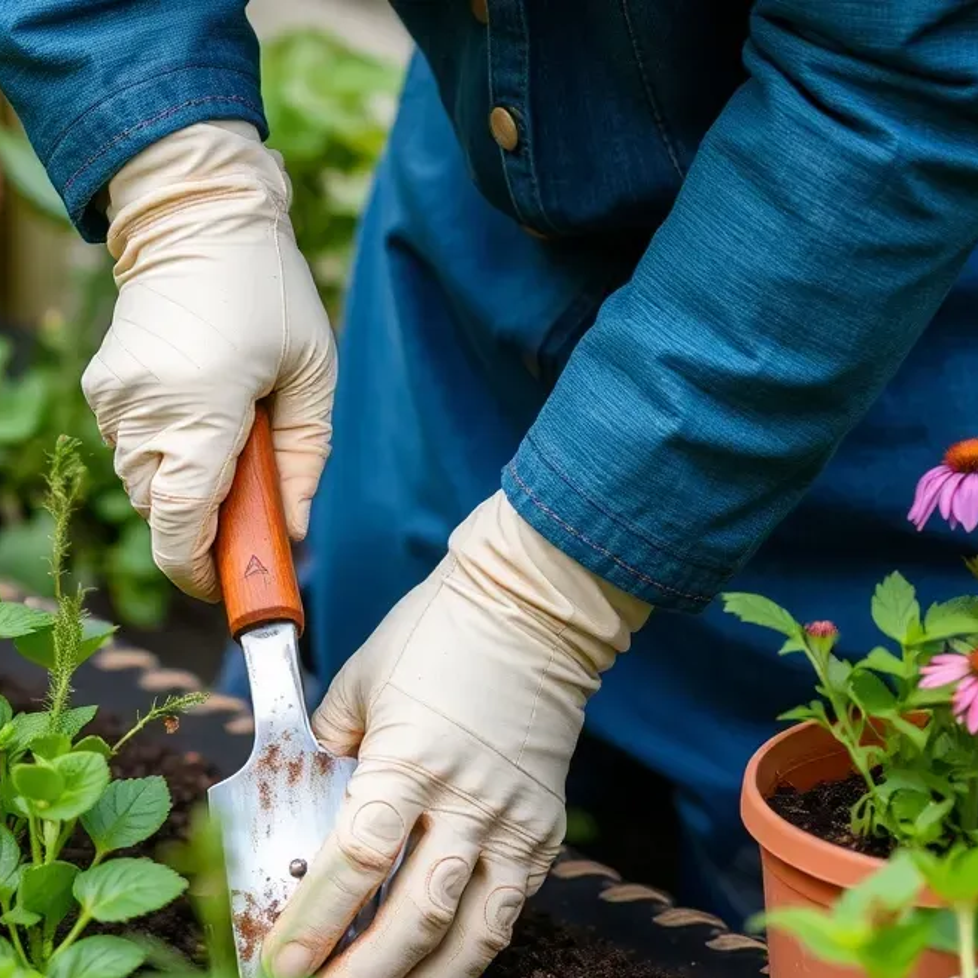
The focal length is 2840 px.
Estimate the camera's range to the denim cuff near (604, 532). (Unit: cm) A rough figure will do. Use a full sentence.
The z-distance from the camera to the denim cuff near (604, 532) is 115 cm.
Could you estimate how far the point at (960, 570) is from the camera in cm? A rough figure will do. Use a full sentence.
The point at (960, 570) appears at a camera distance of 133 cm.
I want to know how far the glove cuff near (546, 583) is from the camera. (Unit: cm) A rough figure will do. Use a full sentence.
The z-distance from the camera to the glove cuff near (546, 583) is 118 cm.
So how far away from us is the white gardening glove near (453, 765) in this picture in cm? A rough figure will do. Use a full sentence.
In this image, the depth of the white gardening glove near (453, 765) is roughly 118 cm.
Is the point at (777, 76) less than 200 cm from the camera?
Yes
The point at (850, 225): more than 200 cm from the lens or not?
No
